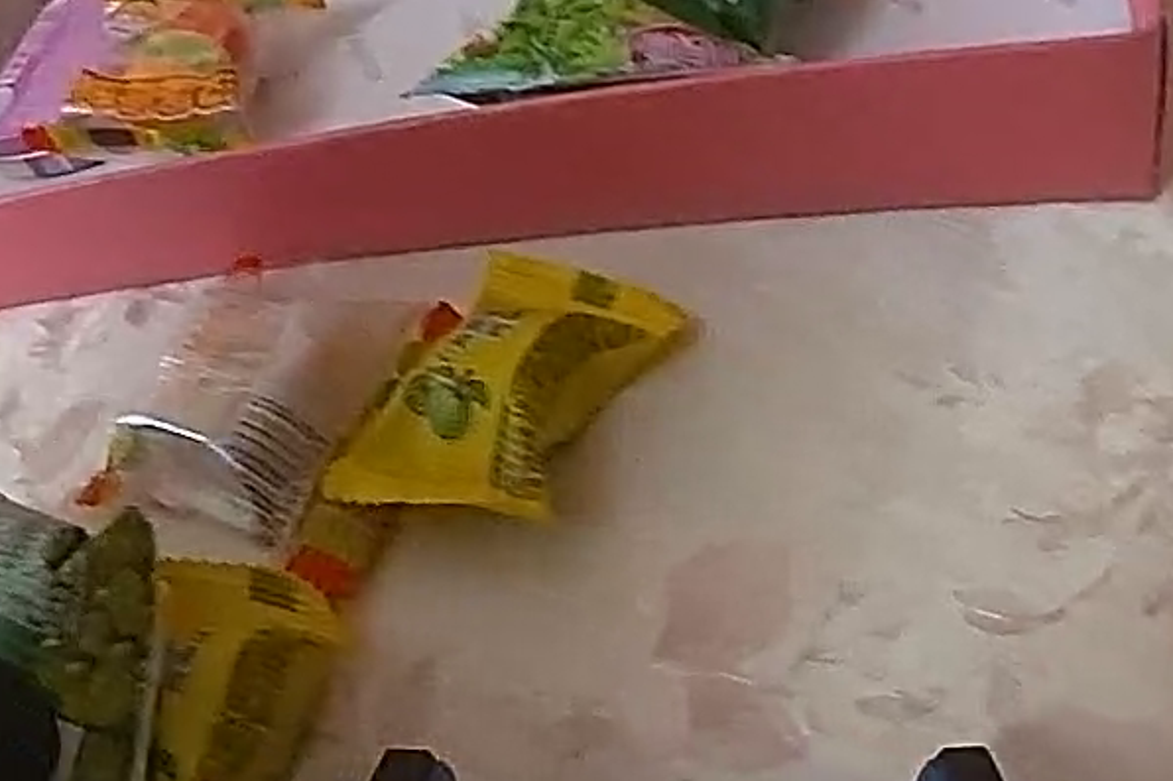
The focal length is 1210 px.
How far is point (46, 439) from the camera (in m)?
0.197
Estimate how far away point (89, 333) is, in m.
0.210
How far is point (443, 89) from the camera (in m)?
0.174
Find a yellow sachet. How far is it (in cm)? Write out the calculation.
Location: (477, 412)
Edges: (429, 344), (562, 448)
Size in the image = √((562 - 429)² + (448 - 344)²) = 169 px
Actual size ≈ 2.3 cm
Depth = focal length · actual size / size in the image = 1210 · 2.3 / 169 = 16.5 cm
